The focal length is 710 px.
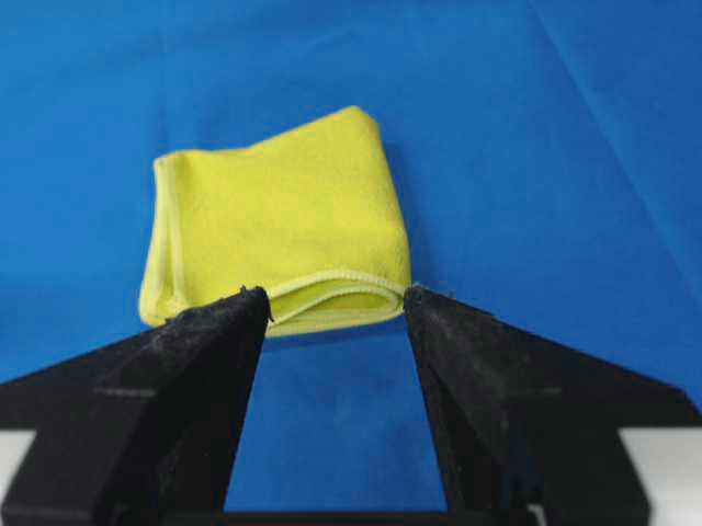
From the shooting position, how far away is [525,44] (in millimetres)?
501

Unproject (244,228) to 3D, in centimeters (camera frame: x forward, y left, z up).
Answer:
(40.2, 5.8, 2.5)

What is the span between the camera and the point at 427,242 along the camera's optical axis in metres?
0.397

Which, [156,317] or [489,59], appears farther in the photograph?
[489,59]

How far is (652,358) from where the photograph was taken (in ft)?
1.117

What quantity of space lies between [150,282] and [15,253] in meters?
0.098

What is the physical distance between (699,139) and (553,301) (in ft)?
0.511

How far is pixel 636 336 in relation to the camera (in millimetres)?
348

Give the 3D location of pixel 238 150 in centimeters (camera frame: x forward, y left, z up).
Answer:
(45.0, 6.8, 7.7)

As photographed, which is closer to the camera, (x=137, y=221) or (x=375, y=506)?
(x=375, y=506)

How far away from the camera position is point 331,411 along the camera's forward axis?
1.133 feet

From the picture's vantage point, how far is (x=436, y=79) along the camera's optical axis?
1.594 ft

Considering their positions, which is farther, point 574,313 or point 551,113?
point 551,113

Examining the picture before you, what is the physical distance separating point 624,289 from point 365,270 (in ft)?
0.438

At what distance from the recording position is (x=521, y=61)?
48.9 cm

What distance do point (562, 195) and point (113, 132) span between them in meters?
0.295

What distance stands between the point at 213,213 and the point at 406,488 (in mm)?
192

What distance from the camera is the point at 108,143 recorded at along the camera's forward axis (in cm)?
47.5

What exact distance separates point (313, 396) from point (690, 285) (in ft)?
0.659

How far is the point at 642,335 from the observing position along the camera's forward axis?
0.349m

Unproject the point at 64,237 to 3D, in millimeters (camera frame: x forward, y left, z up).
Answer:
(424, 168, 21)
